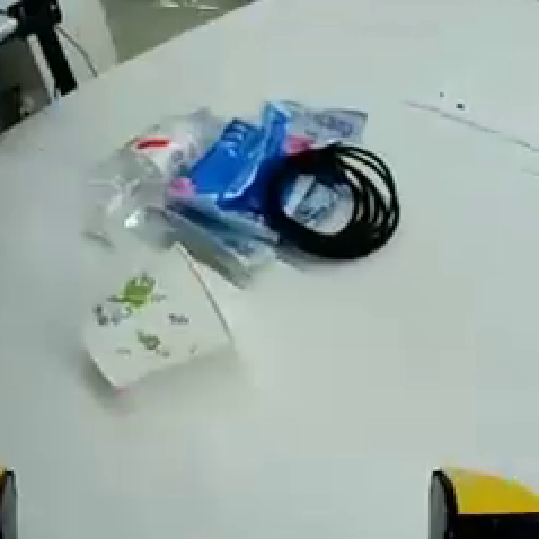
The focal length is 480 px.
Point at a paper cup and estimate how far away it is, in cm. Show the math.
Location: (158, 321)
Edge pixels: (90, 355), (208, 293)
Span in pixels = √((208 - 90)² + (355 - 293)²) = 133 px
Actual span ≈ 7.9 cm
Depth = focal length · actual span / span in pixels = 480 · 7.9 / 133 = 28.5 cm
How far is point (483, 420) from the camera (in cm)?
23.5
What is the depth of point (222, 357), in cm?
30.7
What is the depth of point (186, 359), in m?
0.286
